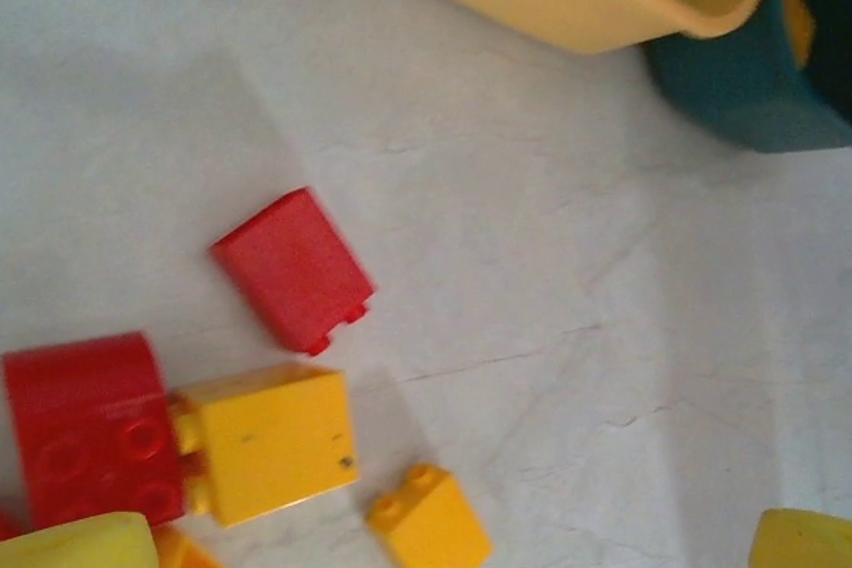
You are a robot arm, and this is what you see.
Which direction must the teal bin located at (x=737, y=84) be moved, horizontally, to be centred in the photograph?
Left.
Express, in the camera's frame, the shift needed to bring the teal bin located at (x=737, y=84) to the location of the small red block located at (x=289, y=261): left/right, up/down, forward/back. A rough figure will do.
170 mm to the left, 85 mm down and 86 mm back.
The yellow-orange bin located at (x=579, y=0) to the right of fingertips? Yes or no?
Yes.
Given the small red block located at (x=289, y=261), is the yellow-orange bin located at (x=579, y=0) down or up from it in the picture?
Up.
